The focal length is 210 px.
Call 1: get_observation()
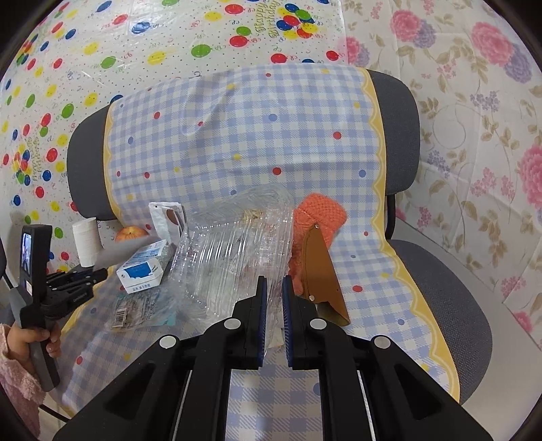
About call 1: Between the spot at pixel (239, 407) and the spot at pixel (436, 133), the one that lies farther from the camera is the spot at pixel (436, 133).
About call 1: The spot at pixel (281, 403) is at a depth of 0.148 m.
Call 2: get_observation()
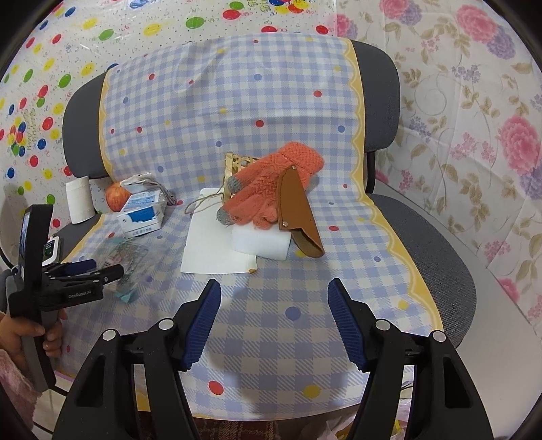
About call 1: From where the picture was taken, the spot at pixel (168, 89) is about 0.292 m away.
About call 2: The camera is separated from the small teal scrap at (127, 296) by 0.186 m.
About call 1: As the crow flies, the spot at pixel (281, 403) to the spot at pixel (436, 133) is 0.580 m.
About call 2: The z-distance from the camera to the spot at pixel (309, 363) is 0.152 m.
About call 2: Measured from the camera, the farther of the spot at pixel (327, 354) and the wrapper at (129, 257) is the wrapper at (129, 257).
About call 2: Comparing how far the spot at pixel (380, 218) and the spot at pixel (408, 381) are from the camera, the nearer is the spot at pixel (408, 381).
